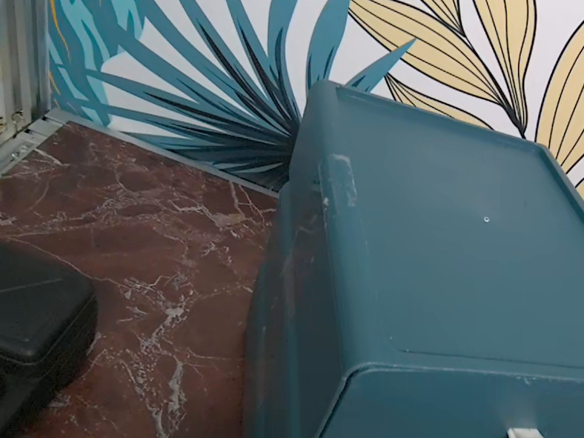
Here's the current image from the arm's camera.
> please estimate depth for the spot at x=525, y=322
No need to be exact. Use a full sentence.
Along the camera's viewing axis, the spot at x=525, y=322 is 210 mm out.
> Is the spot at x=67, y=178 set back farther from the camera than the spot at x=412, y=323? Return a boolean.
True
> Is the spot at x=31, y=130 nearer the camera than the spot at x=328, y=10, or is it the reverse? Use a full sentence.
Of the spot at x=328, y=10 and the spot at x=31, y=130, the one nearer the lens is the spot at x=328, y=10.
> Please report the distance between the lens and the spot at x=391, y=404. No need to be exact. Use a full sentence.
The z-distance from the camera to the spot at x=391, y=404 is 180 mm.
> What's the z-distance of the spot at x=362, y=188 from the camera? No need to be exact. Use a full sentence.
The distance between the camera and the spot at x=362, y=188 comes out to 249 mm.
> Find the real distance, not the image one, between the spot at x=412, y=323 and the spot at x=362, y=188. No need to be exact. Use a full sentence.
The spot at x=412, y=323 and the spot at x=362, y=188 are 81 mm apart.
